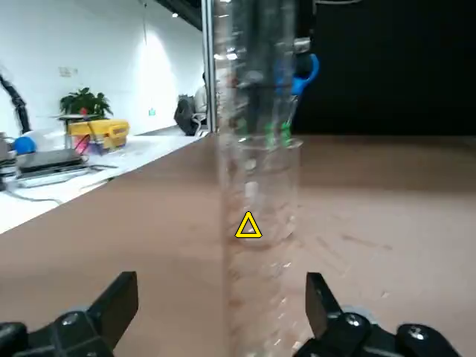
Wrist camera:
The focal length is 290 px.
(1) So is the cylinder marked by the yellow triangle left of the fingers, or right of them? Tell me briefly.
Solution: Right, no doubt.
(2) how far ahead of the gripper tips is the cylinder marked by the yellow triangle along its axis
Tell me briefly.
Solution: 0.24 m forward.
